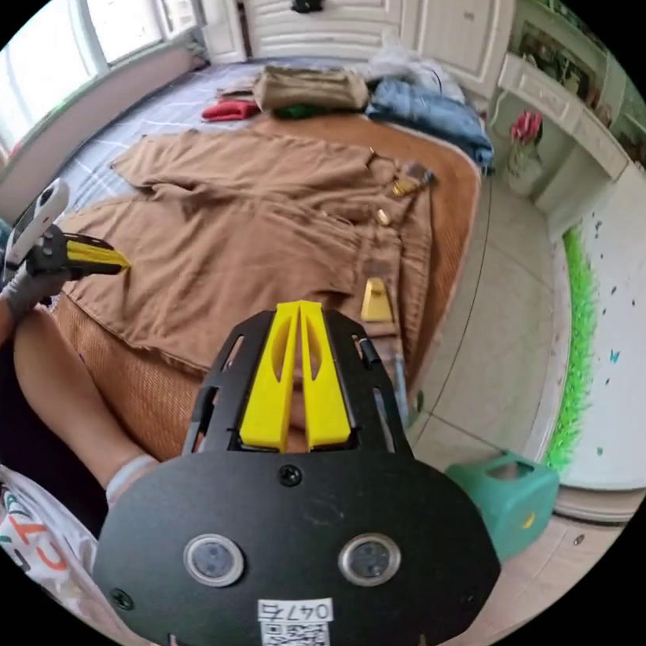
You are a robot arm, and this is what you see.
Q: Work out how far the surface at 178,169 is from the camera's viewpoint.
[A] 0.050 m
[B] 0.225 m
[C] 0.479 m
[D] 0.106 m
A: [C]
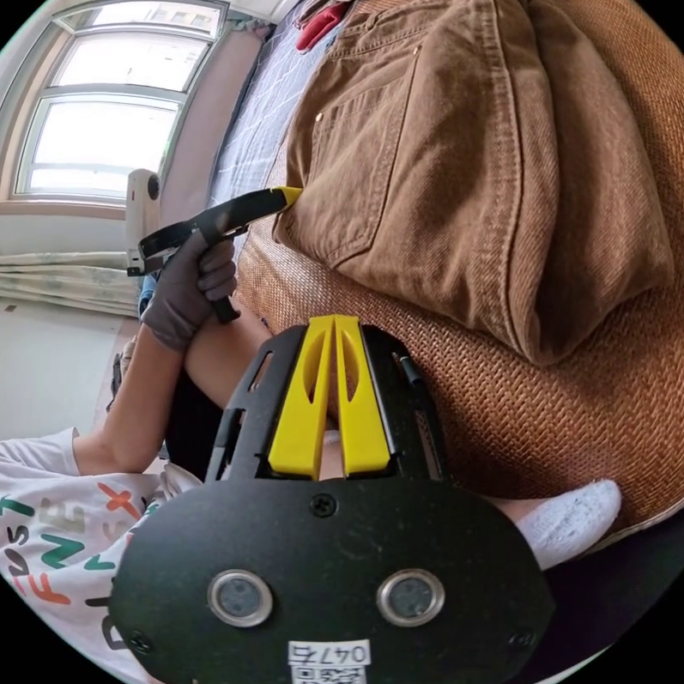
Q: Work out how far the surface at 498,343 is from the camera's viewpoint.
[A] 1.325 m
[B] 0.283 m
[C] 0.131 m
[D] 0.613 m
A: [C]
